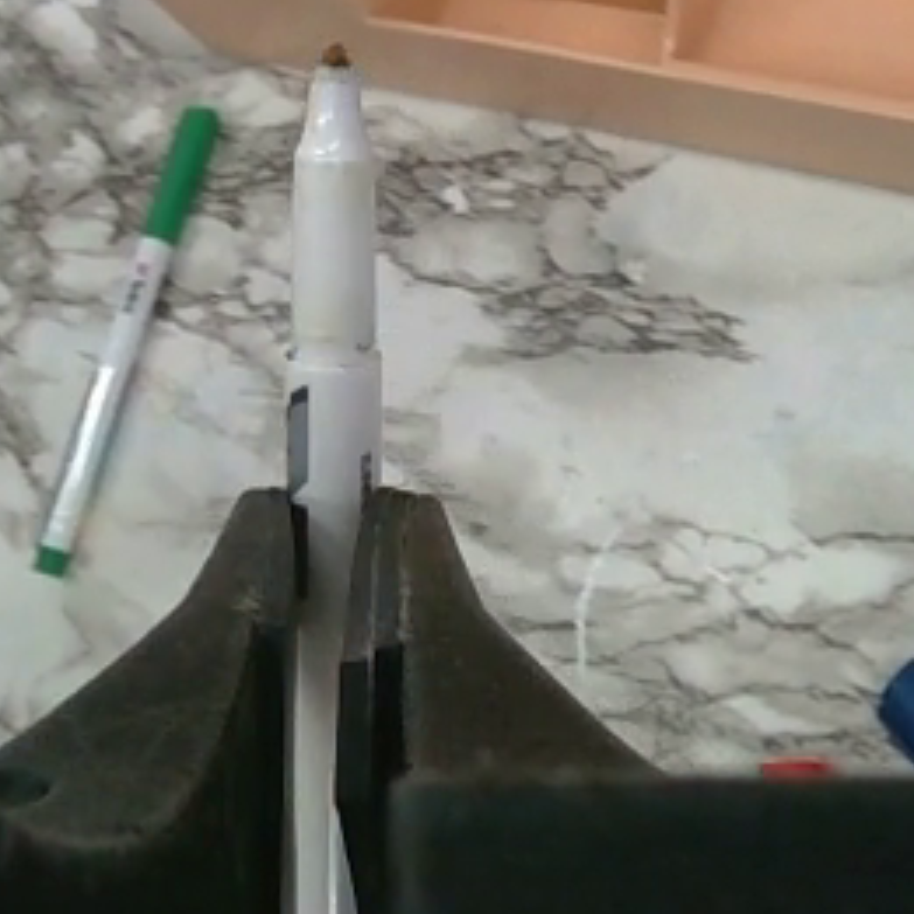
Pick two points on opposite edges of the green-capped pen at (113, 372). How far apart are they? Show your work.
True size ≈ 14.0 cm
Edges: (45, 573), (204, 109)
Size in pixels = √((204 − 45)² + (573 − 109)²) = 490 px
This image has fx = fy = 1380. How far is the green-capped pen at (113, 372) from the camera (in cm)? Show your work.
Distance from the camera = focal length × true size / size in pixels = 1380 × 14.0 / 490 = 39.4 cm
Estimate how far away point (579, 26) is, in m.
0.359
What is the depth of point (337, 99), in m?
0.133
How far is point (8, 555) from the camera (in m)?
0.397
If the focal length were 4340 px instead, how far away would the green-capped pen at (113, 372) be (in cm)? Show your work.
Distance from the camera = focal length × true size / size in pixels = 4340 × 14.0 / 490 = 124.0 cm
